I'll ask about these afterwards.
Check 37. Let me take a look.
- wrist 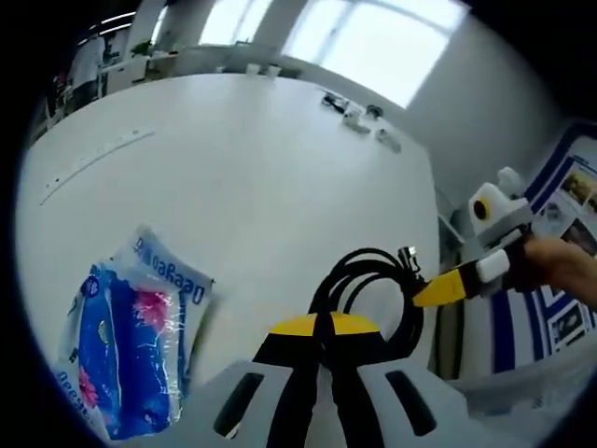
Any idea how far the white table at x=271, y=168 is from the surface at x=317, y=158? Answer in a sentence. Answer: The actual distance between the white table at x=271, y=168 and the surface at x=317, y=158 is close to 4.6 inches.
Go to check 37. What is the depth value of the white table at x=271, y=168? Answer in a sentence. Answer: The camera sees the white table at x=271, y=168 at a depth of 11.6 inches.
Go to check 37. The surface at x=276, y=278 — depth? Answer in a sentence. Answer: From the look of it, the surface at x=276, y=278 is 7.3 inches from the camera.
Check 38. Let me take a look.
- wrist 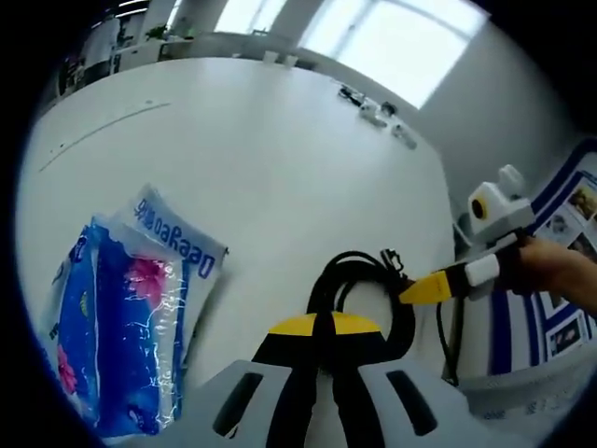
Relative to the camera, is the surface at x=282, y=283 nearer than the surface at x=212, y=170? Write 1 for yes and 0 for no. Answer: 1
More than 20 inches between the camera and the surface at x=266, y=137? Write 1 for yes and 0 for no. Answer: 0
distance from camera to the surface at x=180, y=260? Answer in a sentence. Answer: Along the camera's viewing axis, the surface at x=180, y=260 is 4.2 inches out.
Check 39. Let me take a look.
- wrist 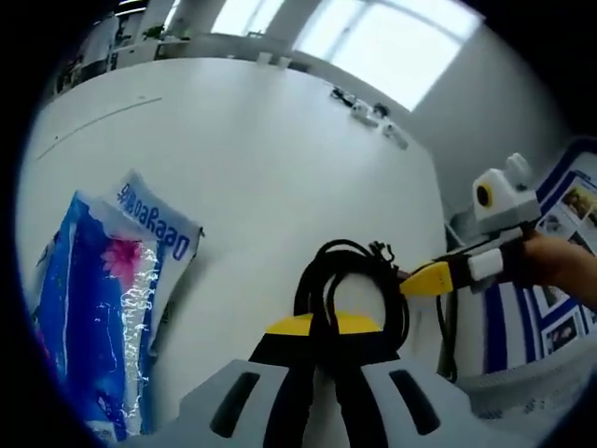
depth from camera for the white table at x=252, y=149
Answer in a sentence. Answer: The white table at x=252, y=149 lies at roughly 8.8 inches from the camera.
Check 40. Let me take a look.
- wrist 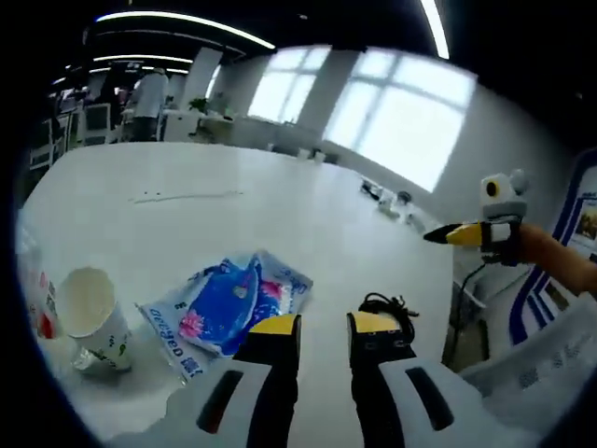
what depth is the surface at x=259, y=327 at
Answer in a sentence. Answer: The range from the camera to the surface at x=259, y=327 is 3.4 inches.
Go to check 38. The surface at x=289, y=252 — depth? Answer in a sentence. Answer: The surface at x=289, y=252 has a depth from the camera of 6.6 inches.
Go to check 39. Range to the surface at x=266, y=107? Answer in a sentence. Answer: From the lens, the surface at x=266, y=107 is about 13.3 inches away.
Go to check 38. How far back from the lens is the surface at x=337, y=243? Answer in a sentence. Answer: Seen from the camera, the surface at x=337, y=243 lies at a depth of 7.8 inches.
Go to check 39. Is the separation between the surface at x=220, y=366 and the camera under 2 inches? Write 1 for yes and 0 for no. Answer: 0
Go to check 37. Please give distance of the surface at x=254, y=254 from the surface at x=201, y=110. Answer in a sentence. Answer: Measured point to point, the surface at x=254, y=254 and the surface at x=201, y=110 are 16.1 inches apart.
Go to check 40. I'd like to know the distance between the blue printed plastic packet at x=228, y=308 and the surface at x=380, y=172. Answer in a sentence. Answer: The distance separating the blue printed plastic packet at x=228, y=308 and the surface at x=380, y=172 is roughly 95.3 inches.
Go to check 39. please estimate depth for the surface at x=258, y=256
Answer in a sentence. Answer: Relative to the camera, the surface at x=258, y=256 sits at a depth of 5.7 inches.
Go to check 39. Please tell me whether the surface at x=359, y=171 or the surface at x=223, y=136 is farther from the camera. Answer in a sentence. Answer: Ranking the surface at x=359, y=171 and the surface at x=223, y=136 by depth, the farther comes out as the surface at x=359, y=171.
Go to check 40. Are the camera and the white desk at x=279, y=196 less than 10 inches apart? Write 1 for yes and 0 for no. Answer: 0
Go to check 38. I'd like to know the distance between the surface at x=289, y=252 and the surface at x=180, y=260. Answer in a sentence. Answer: The actual distance between the surface at x=289, y=252 and the surface at x=180, y=260 is close to 3.6 inches.
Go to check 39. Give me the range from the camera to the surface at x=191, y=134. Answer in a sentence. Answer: The depth of the surface at x=191, y=134 is 7.5 inches.
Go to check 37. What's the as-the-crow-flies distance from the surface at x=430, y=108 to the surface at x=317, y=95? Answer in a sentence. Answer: As the crow flies, the surface at x=430, y=108 to the surface at x=317, y=95 is 54.3 inches.
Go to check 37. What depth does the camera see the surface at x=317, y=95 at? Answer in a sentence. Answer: The surface at x=317, y=95 lies at roughly 36.0 inches from the camera.
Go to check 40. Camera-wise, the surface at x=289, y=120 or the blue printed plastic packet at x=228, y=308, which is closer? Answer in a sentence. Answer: Of the surface at x=289, y=120 and the blue printed plastic packet at x=228, y=308, the lower depth value goes to the blue printed plastic packet at x=228, y=308.
